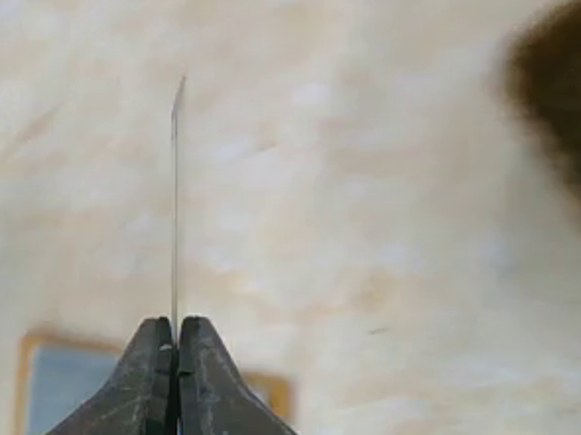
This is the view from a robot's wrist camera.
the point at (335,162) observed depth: 38 cm
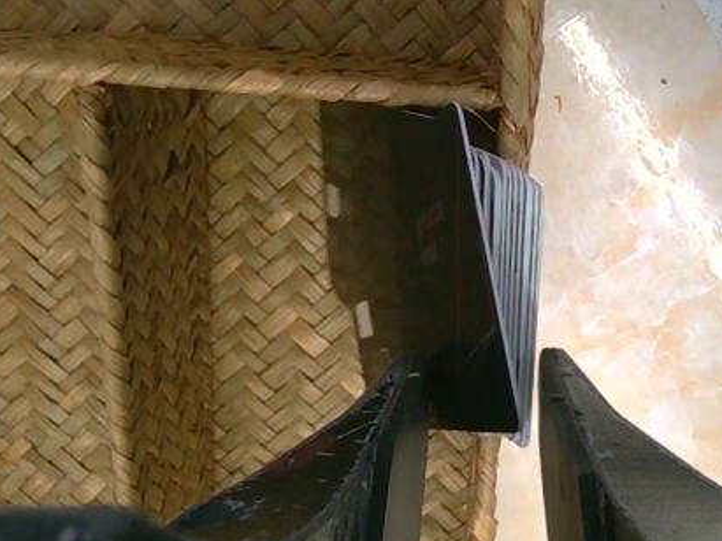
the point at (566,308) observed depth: 22 cm
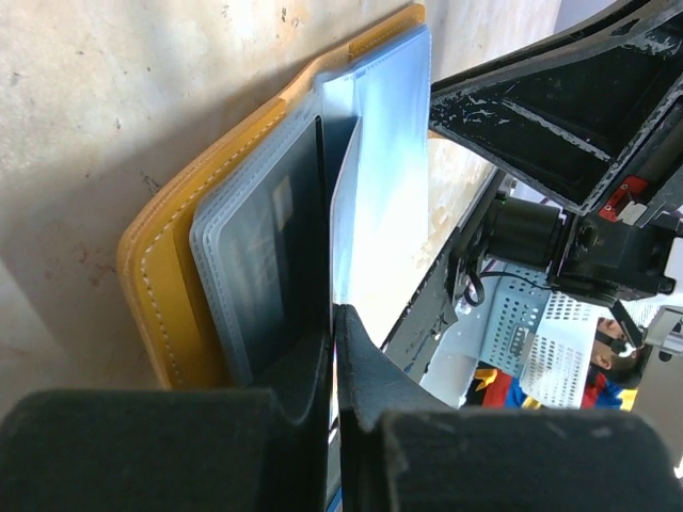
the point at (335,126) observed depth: 13 cm
